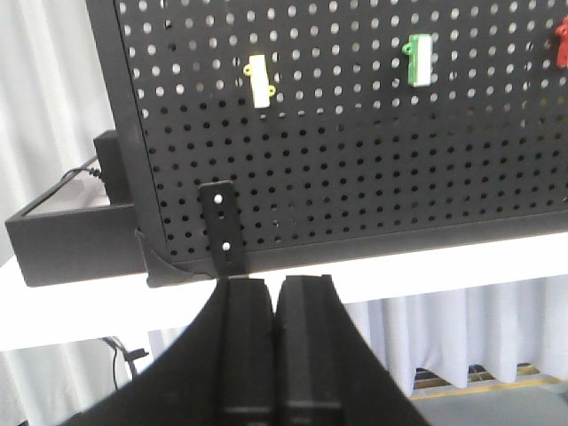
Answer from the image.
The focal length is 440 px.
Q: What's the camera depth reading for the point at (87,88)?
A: 42.3 inches
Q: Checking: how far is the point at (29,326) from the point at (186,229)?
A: 6.4 inches
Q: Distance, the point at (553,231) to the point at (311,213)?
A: 9.1 inches
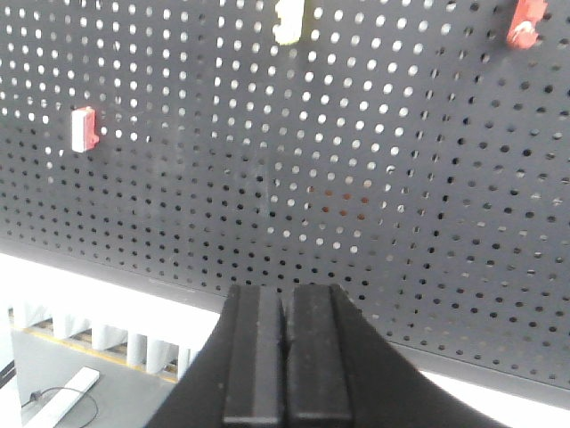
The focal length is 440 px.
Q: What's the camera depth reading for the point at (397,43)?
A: 13.2 inches
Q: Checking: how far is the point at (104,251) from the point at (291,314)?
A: 17.0 inches
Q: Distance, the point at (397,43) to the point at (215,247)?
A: 9.8 inches
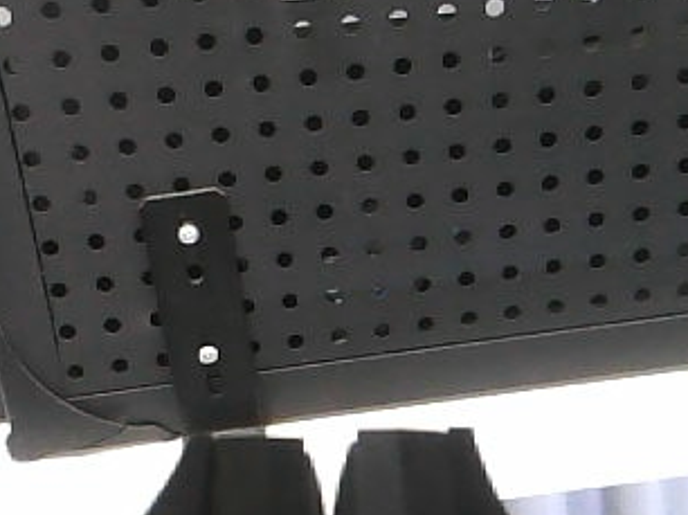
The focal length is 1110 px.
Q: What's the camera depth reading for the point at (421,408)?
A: 16.1 inches
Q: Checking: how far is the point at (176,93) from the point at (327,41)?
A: 2.1 inches
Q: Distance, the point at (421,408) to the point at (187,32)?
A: 6.3 inches
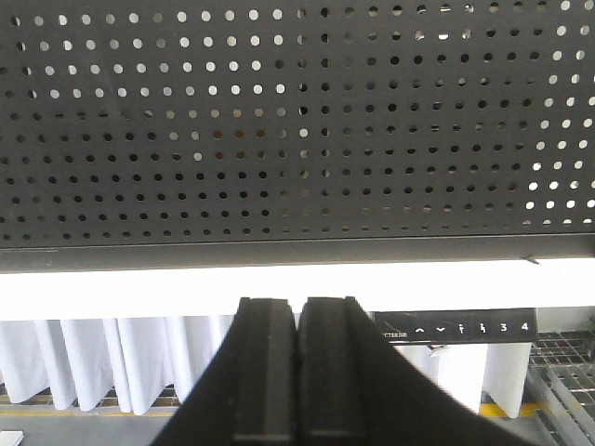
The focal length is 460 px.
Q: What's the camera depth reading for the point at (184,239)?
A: 14.5 inches
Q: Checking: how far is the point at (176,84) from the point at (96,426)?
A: 49.2 inches
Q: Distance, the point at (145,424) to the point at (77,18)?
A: 48.2 inches
